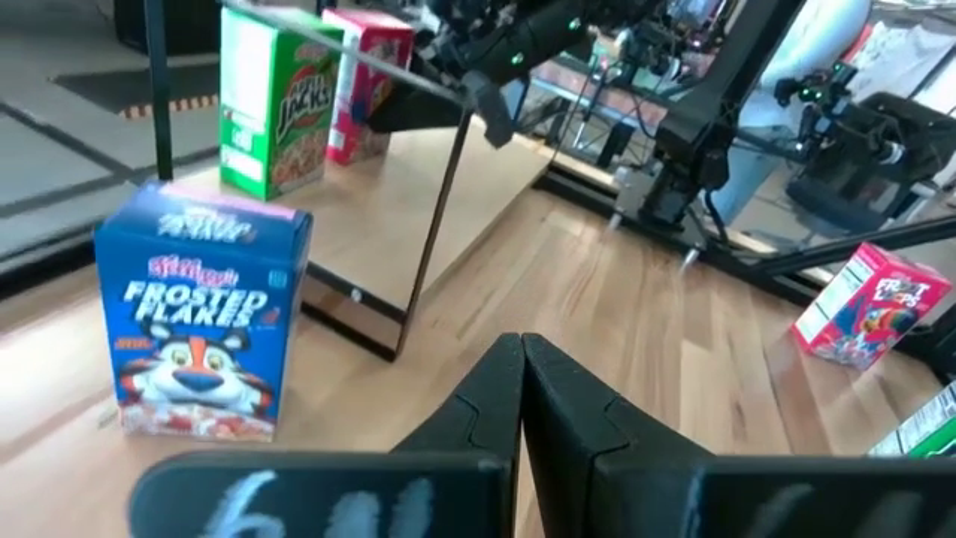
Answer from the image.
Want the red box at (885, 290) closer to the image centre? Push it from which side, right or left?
right

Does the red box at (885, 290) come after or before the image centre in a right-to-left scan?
before

